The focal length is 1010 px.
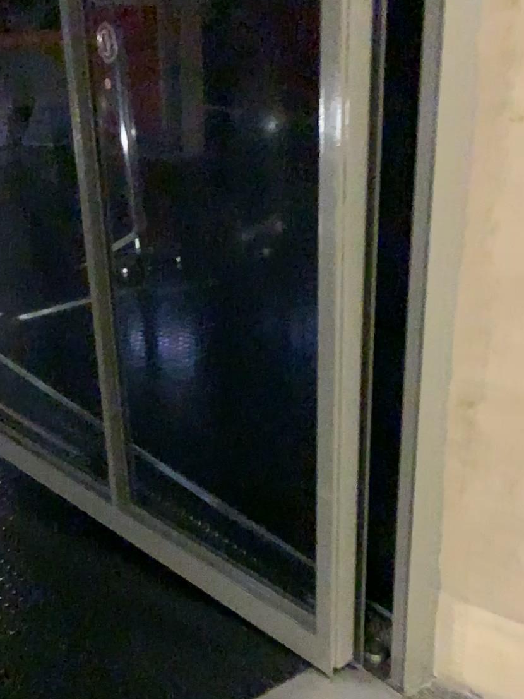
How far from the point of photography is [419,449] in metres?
1.66

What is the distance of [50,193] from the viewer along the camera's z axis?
2353 mm

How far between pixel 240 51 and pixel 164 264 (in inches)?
16.1

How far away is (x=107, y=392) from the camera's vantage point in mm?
2227

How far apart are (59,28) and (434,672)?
1.39 m

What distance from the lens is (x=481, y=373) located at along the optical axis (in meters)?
1.57

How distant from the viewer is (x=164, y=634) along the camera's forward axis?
2.01 m

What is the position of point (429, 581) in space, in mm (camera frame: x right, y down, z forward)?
(299, 415, 1773)

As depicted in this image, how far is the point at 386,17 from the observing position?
1.40m

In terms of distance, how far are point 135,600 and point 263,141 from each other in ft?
3.28

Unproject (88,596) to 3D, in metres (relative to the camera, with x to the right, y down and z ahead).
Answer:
(-0.38, 0.53, 2.15)

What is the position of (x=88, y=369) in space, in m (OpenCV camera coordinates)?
(-0.41, 0.05, 2.40)

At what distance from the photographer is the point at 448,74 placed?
138 centimetres

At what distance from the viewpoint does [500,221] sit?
57.8 inches

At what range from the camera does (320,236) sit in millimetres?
1631
